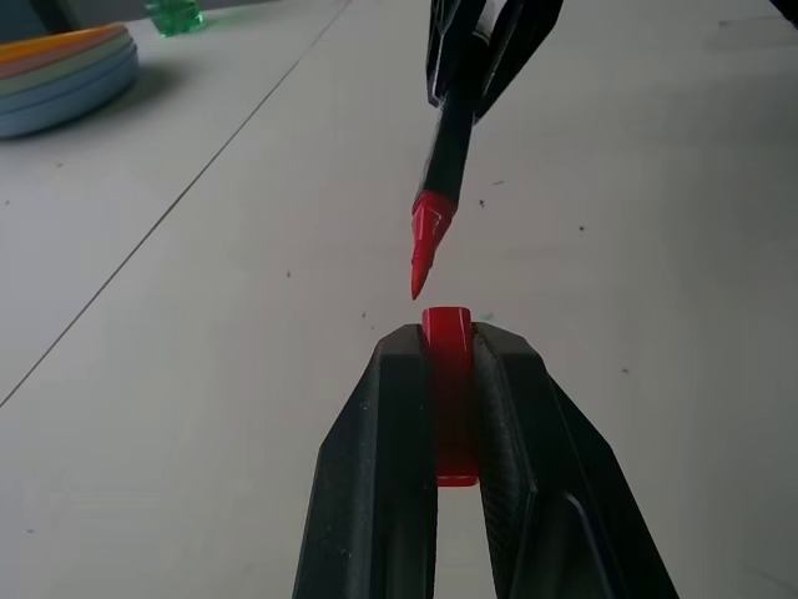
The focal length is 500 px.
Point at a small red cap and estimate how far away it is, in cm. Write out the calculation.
Position in the image: (448, 335)
Endpoints: (446, 307), (453, 486)
Apparent size = √((453 - 446)² + (486 - 307)²) = 179 px
True size ≈ 3.3 cm
Distance from the camera = focal length · true size / apparent size = 500 · 3.3 / 179 = 9.2 cm
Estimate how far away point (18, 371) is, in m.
0.217
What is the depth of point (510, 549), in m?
0.064
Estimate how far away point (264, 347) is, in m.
0.199
